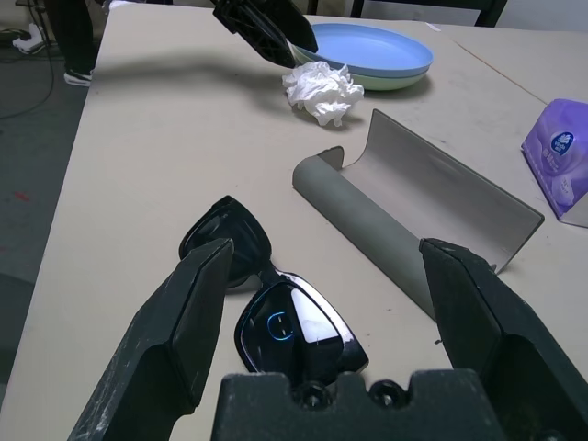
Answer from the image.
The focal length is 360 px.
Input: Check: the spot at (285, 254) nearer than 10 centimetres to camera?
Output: no
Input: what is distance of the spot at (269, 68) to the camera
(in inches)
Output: around 17.9 inches
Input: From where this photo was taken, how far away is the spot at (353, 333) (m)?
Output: around 0.205 metres
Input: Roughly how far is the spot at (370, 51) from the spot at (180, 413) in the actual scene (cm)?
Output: around 53.8 centimetres
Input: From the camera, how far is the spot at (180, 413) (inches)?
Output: around 3.4 inches
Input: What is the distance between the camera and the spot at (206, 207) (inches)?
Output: around 10.2 inches
